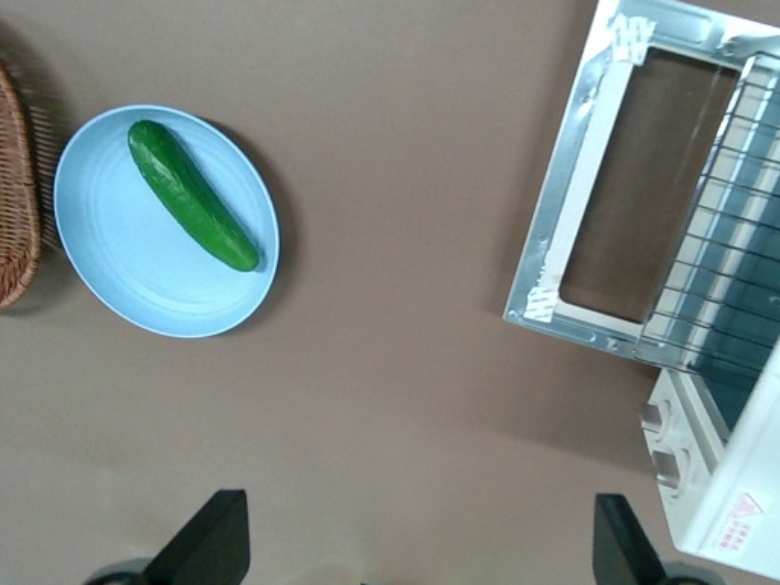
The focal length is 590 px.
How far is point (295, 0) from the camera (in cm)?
49.8
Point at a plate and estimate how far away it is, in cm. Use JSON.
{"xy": [125, 245], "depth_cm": 58.5}
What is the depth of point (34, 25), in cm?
52.8
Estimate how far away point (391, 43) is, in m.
0.502
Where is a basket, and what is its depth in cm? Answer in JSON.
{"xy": [8, 211], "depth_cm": 58.4}
